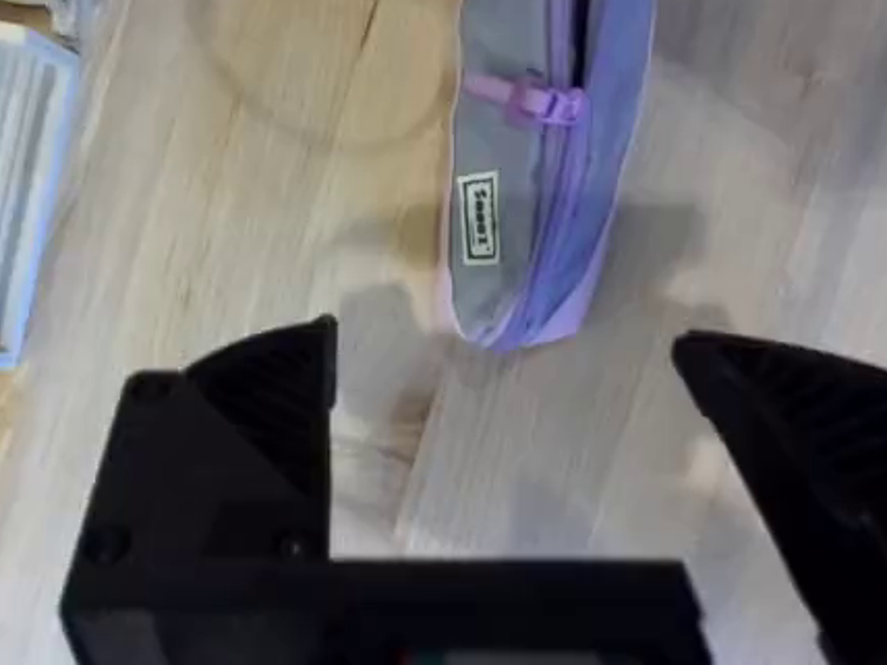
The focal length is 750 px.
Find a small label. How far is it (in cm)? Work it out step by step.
Pixel: (475, 185)
Endpoints: (477, 175), (481, 264)
Span in pixels = √((481 − 477)² + (264 − 175)²) = 89 px
Physical span ≈ 3.8 cm
Distance = focal length × physical span / span in pixels = 750 × 3.8 / 89 = 32.0 cm
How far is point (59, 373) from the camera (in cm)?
43.7
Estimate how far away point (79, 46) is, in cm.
43.5
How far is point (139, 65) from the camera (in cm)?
42.8
